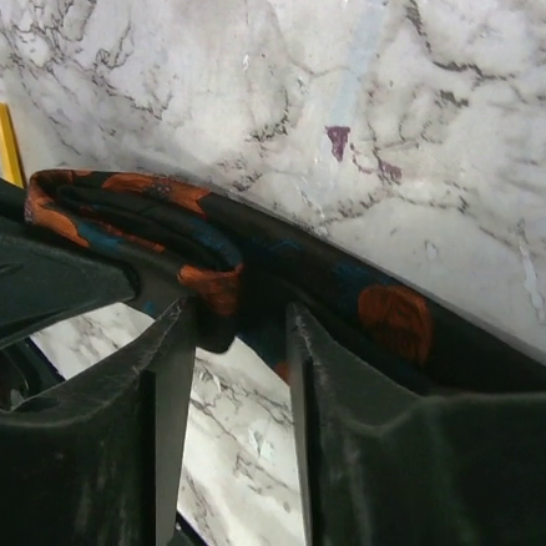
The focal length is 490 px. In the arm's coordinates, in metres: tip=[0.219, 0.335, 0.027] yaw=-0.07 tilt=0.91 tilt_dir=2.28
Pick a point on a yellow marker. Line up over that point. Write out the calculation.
Yellow marker: at (1, 119)
Spot straight below the gripper: (242, 314)
Gap right in the picture: about -0.187 m
Gap up in the picture: about 0.059 m
Picture right, in the arm's axes = (cos(yaw), sin(yaw)) = (cos(-0.07), sin(-0.07)) = (0.998, -0.070)
Picture up, in the arm's axes = (-sin(yaw), cos(yaw)) = (0.070, 0.998)
Move = gap right * picture right + gap up * picture up = -0.187 * (0.998, -0.070) + 0.059 * (0.070, 0.998) = (-0.182, 0.072) m
Goal = tip + move = (0.219, 0.335) + (-0.182, 0.072) = (0.037, 0.407) m
Distance to move = sqrt((-0.182)^2 + 0.072^2) = 0.196 m
Lined up to begin with (within 0.02 m)? 0.196 >= 0.02, so no
